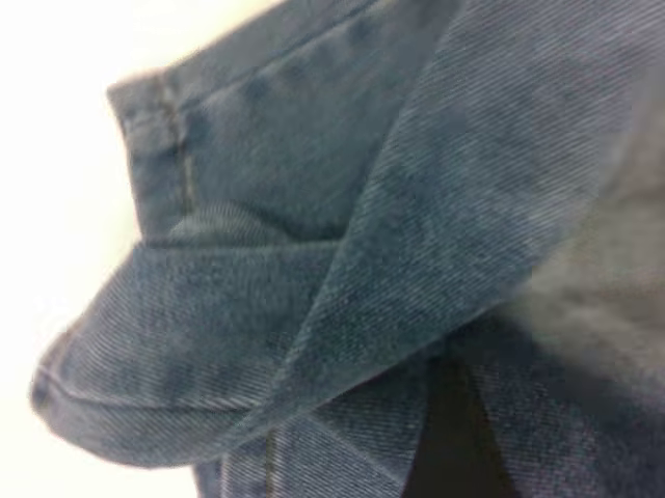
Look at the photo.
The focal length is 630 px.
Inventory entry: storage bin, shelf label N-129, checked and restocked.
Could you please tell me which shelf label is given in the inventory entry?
The shelf label given is N-129.
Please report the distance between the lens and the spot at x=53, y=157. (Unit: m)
0.226 meters
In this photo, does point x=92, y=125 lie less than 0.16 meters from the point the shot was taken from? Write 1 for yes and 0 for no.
0
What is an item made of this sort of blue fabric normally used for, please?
Wearing as clothing.
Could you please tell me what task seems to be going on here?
The gripper seems to be handling a piece of clothing, perhaps to fold or arrange it.
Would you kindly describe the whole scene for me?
This is a close-up of crumpled blue denim with visible seams and stitching, lying in overlapping folds. A very bright, whitish background shows at the left, and a blurry grayish-beige area appears at the right.
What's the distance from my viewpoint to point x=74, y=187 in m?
0.224 meters
